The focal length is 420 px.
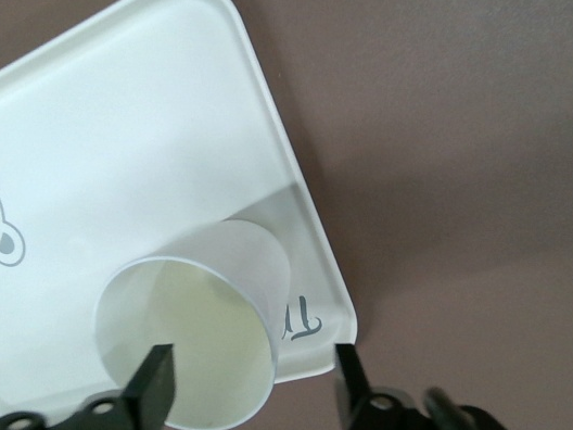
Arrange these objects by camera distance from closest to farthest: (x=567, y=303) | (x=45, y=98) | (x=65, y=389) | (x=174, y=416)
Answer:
(x=174, y=416)
(x=567, y=303)
(x=45, y=98)
(x=65, y=389)

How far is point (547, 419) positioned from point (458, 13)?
214 mm

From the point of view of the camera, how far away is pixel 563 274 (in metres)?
0.21

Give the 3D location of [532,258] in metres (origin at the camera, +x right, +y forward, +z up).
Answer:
(0.121, 0.207, -0.022)

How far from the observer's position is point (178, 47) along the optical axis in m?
0.21

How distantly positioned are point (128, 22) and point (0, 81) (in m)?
0.09

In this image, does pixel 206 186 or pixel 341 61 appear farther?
pixel 206 186

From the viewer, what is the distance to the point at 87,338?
0.879ft

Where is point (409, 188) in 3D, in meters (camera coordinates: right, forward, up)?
(0.061, 0.210, 0.013)

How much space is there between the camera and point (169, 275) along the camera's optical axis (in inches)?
8.14

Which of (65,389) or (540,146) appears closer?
(540,146)

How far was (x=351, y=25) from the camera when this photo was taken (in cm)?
19.5

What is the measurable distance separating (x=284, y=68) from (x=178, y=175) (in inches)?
3.12

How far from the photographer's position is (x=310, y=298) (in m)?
0.23

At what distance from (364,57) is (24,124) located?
0.19 meters

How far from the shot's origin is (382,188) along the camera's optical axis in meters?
0.21

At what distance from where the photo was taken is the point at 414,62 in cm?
19.4

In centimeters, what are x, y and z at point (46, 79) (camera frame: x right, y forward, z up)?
(-13.3, 22.7, 7.5)

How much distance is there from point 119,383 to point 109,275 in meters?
0.10

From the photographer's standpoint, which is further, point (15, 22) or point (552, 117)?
point (15, 22)

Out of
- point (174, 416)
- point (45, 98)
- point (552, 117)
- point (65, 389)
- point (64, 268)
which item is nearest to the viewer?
point (174, 416)

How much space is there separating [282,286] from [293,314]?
0.04 m

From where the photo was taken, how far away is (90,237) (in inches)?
9.74
